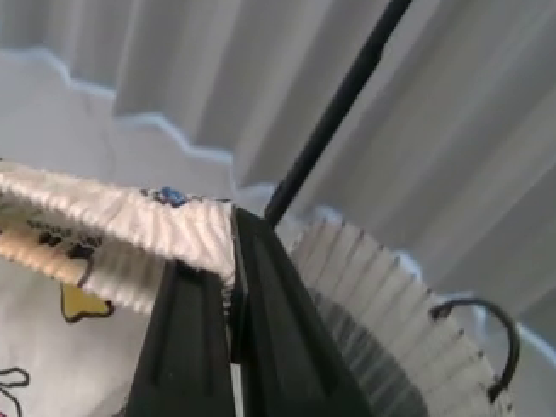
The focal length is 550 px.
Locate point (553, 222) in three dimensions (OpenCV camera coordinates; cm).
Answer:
(61.5, 3.5, 138.0)

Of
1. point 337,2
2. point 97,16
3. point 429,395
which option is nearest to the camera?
point 429,395

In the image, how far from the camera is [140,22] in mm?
1387

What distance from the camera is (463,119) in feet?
4.276

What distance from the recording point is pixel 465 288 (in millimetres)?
1550

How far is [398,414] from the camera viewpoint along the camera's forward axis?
0.930m

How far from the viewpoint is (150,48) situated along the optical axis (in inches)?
56.68

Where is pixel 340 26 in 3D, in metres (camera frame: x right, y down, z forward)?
(0.128, -0.394, 1.261)

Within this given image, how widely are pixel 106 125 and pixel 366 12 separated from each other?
0.739 m

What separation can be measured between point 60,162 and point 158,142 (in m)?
0.309

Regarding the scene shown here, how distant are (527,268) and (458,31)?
611mm

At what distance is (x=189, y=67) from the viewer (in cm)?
146.9

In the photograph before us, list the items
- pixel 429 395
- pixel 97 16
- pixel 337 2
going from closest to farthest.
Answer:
pixel 429 395 → pixel 337 2 → pixel 97 16

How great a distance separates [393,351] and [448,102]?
24.18 inches

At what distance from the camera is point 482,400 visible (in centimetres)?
79.7

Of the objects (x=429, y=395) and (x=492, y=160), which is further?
(x=492, y=160)

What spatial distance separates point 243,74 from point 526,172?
68.7cm

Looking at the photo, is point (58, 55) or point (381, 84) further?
point (58, 55)

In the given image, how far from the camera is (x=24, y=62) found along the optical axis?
1.549 meters

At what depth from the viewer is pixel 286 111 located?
139.7 centimetres

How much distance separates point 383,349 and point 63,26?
4.013 feet

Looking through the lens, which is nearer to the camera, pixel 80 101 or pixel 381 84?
pixel 381 84

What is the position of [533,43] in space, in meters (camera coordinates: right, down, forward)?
(0.484, -0.318, 1.188)
